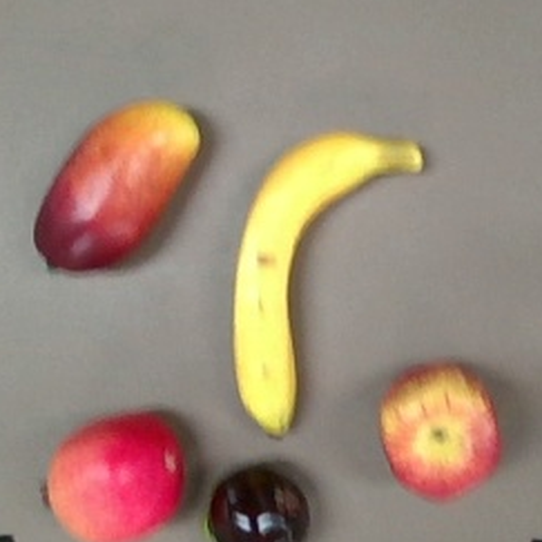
Does the apple fit in 1.3 in of space side to side? Answer: No
Give an estimate of the distance between the apple at (442,431) and the banana at (268,268). Answer in inches. Use a full sentence. Answer: The vector from the apple to the banana has a length of 5 in.
